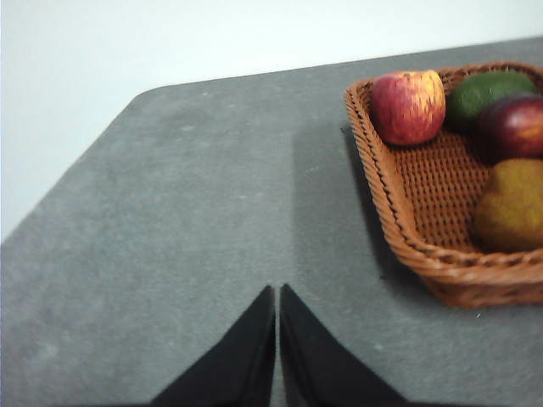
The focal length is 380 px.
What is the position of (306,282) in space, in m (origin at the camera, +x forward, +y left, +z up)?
(0.275, -0.021, -0.056)

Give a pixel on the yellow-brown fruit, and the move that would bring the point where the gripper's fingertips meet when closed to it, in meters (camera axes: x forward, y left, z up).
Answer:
(512, 203), offset (0.114, -0.143, 0.030)

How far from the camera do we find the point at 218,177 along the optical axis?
16.18 inches

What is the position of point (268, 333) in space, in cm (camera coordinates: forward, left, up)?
(9.7, 0.2, -3.3)

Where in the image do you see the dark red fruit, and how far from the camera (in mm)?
[514, 127], 309 mm

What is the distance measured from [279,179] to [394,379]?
0.228 m

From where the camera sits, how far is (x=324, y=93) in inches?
22.65

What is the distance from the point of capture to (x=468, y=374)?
0.684 feet

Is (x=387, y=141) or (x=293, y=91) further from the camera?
(x=293, y=91)

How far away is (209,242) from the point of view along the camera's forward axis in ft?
1.064

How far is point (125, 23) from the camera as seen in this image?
65.3 cm

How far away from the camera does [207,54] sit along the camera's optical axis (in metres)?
0.681

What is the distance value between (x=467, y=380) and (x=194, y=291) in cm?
18.1

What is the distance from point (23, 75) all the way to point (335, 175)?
2.087ft

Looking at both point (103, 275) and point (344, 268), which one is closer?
point (344, 268)

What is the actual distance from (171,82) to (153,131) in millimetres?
207

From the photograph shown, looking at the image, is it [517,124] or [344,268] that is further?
[517,124]

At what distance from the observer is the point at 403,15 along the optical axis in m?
0.651

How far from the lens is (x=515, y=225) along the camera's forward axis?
0.233 m

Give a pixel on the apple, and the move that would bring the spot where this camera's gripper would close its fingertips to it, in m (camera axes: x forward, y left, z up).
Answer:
(408,106), offset (0.229, -0.118, 0.119)
